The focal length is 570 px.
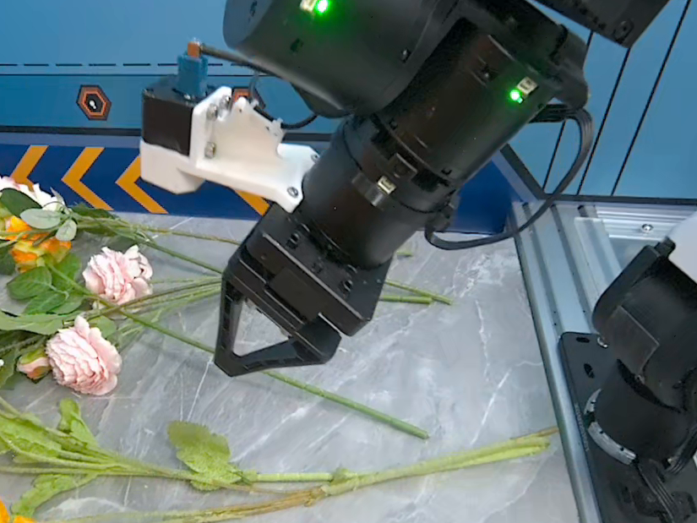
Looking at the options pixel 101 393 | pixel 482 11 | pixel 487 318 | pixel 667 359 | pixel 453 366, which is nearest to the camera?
pixel 482 11

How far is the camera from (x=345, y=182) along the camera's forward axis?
0.261 m

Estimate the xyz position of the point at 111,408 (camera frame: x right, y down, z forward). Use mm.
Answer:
(-211, 121, 464)

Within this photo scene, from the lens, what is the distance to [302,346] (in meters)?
0.281

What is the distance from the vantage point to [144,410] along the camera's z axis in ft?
1.527

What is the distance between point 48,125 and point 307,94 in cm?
62.4

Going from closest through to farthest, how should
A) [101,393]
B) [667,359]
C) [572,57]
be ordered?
1. [572,57]
2. [667,359]
3. [101,393]

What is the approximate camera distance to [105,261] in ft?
1.764

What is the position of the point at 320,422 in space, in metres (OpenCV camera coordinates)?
(-0.026, 0.128, 0.475)

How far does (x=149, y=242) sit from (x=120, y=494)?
0.287 metres

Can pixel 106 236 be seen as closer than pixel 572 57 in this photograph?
No

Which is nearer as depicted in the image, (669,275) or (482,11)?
(482,11)

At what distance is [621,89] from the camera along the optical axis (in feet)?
2.192

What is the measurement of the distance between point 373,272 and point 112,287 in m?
0.341

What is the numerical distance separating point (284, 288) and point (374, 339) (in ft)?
0.981

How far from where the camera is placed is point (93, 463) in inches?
16.16

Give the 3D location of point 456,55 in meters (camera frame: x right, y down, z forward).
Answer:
(0.036, -0.069, 0.225)

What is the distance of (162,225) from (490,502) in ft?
1.502

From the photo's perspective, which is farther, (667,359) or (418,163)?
(667,359)

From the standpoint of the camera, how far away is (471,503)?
1.418 feet

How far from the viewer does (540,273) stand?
64.2 centimetres

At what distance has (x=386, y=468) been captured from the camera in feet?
1.468

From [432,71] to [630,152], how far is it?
0.546 m
